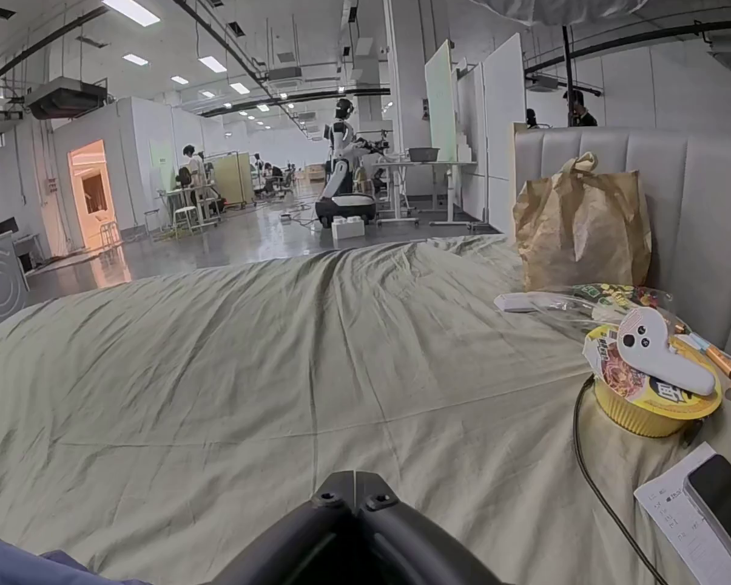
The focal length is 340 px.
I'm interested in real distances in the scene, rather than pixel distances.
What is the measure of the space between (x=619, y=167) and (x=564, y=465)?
0.64 metres

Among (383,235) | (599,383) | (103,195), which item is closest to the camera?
(599,383)

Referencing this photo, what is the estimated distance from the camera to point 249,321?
1.996ft

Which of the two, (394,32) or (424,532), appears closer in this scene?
(424,532)

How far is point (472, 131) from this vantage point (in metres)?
3.51

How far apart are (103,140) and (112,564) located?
7.87m

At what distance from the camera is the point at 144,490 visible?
10.03 inches

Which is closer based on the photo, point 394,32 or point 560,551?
point 560,551

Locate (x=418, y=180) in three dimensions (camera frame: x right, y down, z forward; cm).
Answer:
(82.7, -174.7, 516.9)

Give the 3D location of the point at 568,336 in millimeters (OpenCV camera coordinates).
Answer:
(315, 61, 472)

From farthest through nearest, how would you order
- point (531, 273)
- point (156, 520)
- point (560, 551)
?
point (531, 273), point (156, 520), point (560, 551)

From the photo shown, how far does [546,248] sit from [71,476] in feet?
2.65

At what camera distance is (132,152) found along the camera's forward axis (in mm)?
5415

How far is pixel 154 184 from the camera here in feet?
19.25

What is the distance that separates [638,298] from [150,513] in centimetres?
69.1

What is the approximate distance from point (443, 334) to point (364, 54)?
7.53 meters

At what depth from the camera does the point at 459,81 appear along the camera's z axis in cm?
363.7

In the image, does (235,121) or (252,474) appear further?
(235,121)

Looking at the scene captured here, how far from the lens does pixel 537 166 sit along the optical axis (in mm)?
891

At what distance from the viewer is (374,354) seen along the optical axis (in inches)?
18.81

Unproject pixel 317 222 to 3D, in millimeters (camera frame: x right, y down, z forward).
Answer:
(-639, -950, 4568)

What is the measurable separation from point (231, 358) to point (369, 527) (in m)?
0.46

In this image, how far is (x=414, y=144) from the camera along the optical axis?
17.804 ft
